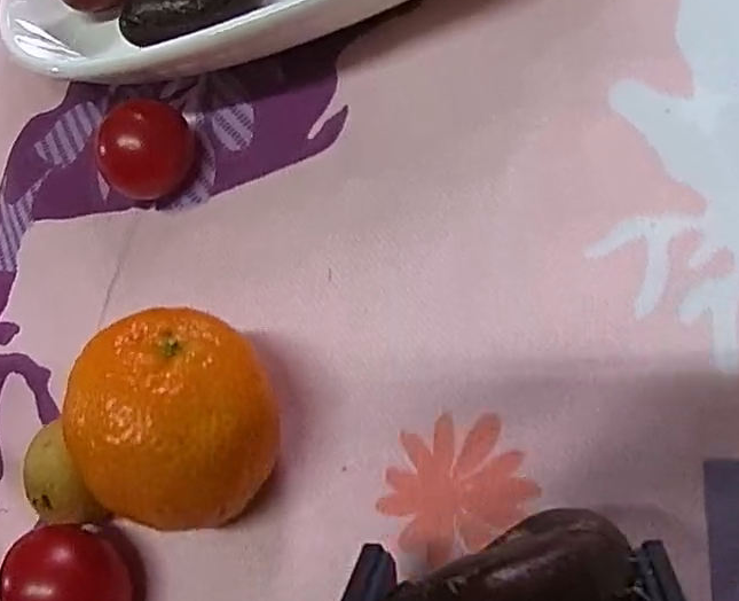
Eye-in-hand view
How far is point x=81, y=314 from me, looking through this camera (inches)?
8 inches
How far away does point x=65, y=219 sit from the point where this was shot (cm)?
21 centimeters
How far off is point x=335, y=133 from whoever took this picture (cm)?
19 centimeters
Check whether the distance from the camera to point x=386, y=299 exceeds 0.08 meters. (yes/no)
yes
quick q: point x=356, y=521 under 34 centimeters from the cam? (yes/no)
yes
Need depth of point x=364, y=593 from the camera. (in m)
0.10 meters
